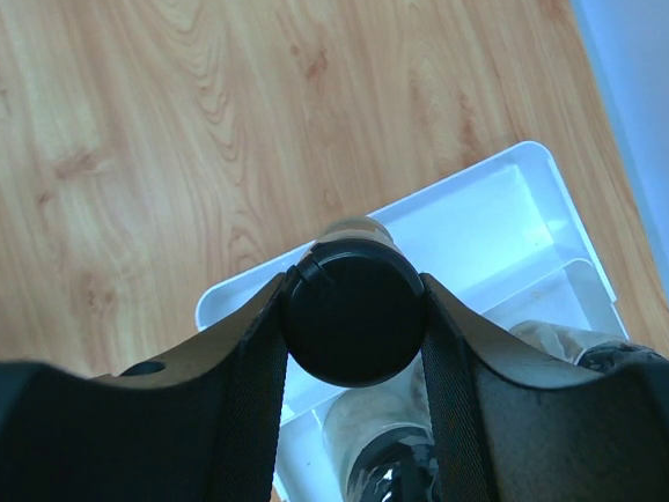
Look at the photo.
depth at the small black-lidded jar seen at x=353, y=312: 12 cm
